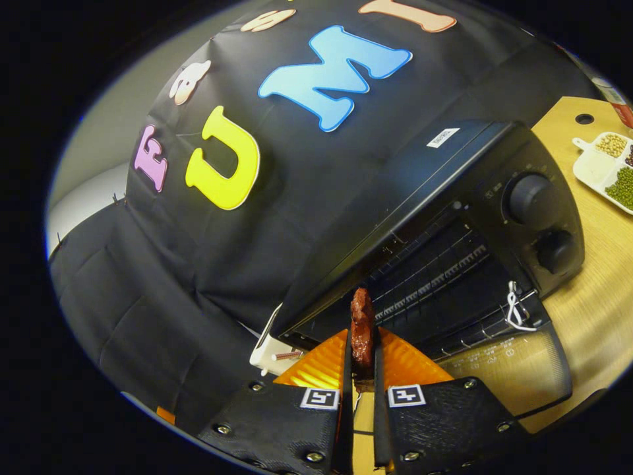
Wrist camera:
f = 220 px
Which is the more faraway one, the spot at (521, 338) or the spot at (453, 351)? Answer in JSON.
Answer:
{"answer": "spot at (453, 351)"}
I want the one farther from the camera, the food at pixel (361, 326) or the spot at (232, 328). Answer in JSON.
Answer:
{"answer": "spot at (232, 328)"}
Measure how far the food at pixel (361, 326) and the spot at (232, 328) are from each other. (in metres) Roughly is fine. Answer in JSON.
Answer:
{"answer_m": 0.97}
